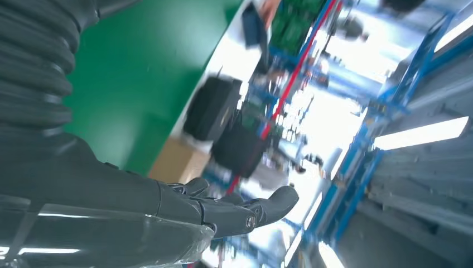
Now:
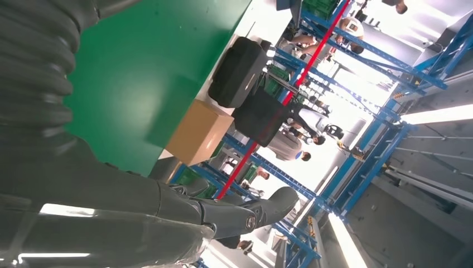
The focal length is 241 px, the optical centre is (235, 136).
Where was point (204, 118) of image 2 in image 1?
[180, 155]
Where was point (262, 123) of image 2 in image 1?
[243, 157]
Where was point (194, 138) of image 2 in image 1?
[170, 177]
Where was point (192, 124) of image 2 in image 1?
[167, 163]
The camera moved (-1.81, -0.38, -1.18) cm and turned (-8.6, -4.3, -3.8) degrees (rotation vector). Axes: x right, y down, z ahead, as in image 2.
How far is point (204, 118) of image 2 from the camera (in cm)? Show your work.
In image 1: (180, 155)
Lens distortion: small
Corrected for the turn = (180, 155) rotated by (8.6, 4.3, 3.8) degrees = (199, 116)
Disparity in x = 199 - 204 = -5 px, too small to triangulate
Estimated depth ~ 81.5 cm
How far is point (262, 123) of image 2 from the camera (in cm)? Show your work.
In image 1: (243, 157)
Lens distortion: small
Corrected for the turn = (243, 157) rotated by (8.6, 4.3, 3.8) degrees = (261, 122)
Disparity in x = 261 - 262 = -1 px, too small to triangulate
Estimated depth ~ 206.6 cm
